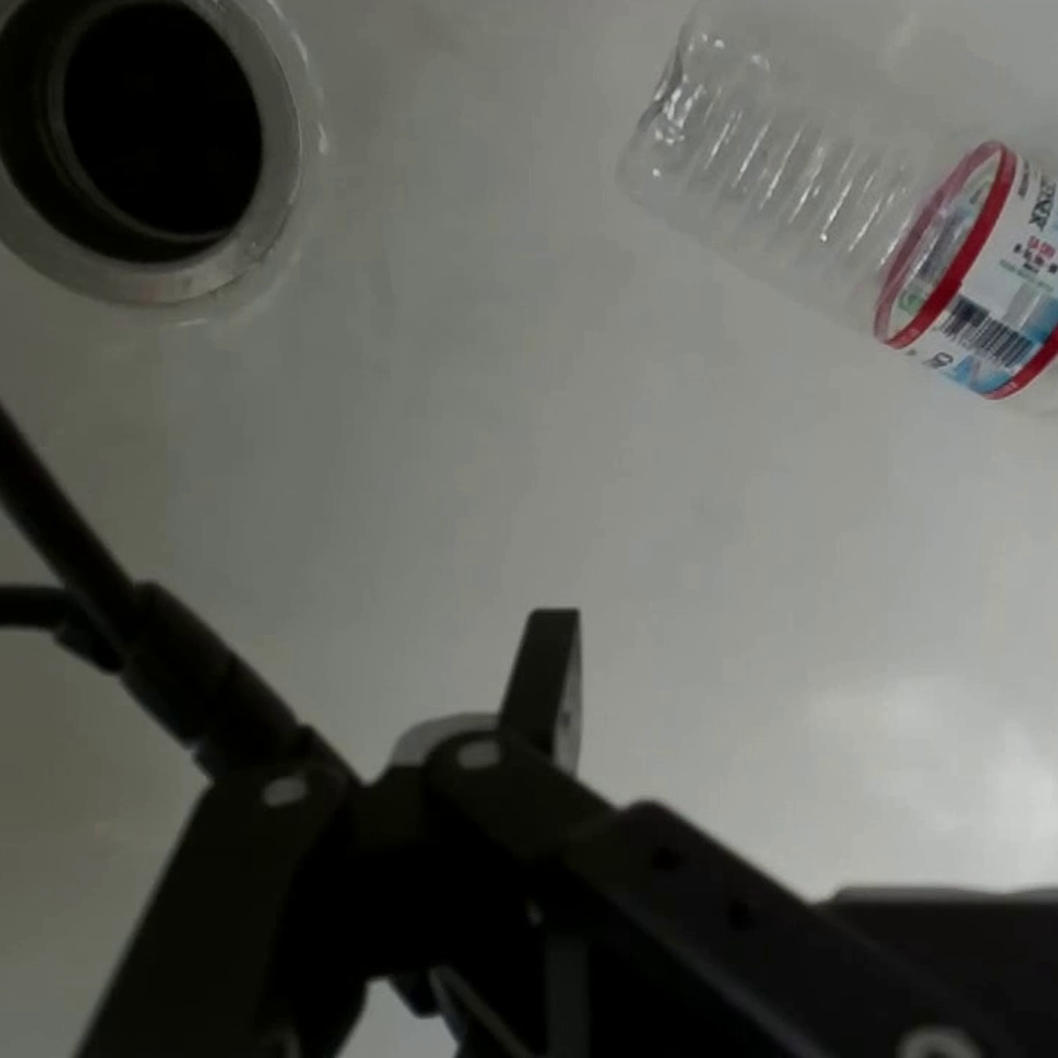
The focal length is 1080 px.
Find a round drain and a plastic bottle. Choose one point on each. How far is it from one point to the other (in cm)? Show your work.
Round drain: at (113, 100), depth ≈ 35.1 cm
Plastic bottle: at (870, 207), depth ≈ 35.7 cm
Offset in the image plane ≈ 25.0 cm
Depth offset = 35.7 - 35.1 = 0.6 cm
Straight-line distance = √(offset in the image plane² + depth offset²) = √(25.0² + 0.6²) = 25.0 cm
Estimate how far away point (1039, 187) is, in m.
0.31
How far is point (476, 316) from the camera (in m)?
0.37
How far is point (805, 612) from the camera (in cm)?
40.9
